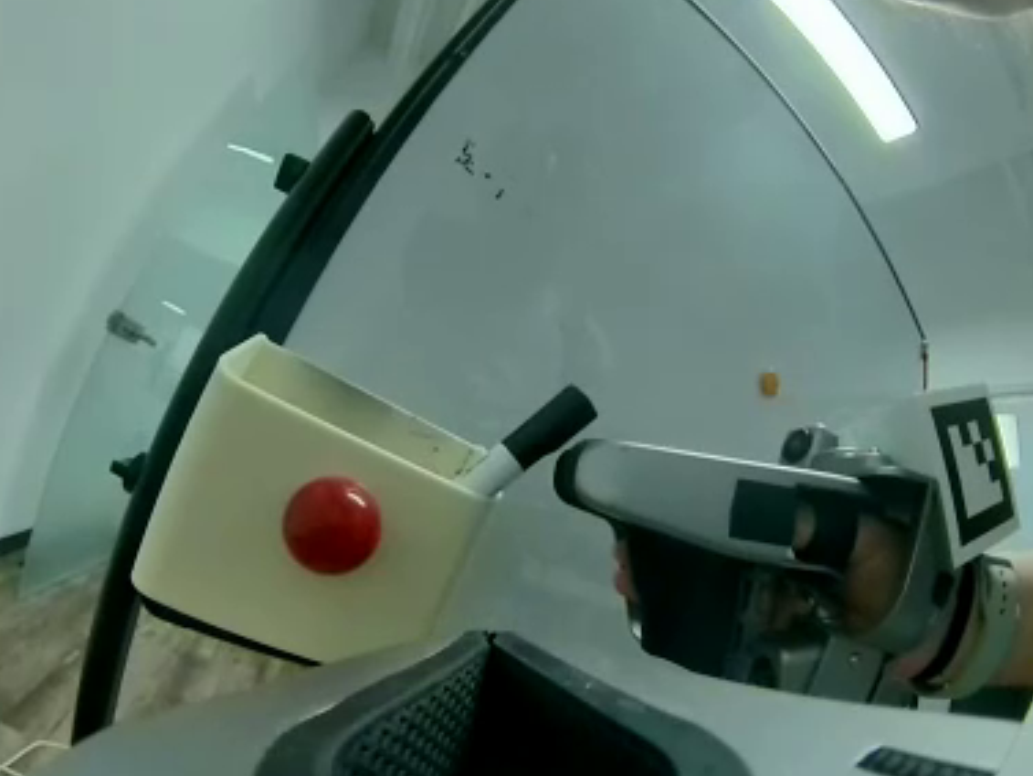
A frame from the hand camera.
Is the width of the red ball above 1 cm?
yes
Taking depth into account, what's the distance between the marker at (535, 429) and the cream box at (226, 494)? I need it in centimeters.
around 11.8 cm
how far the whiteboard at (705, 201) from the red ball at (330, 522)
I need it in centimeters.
around 47.6 cm
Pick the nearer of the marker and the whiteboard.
the marker
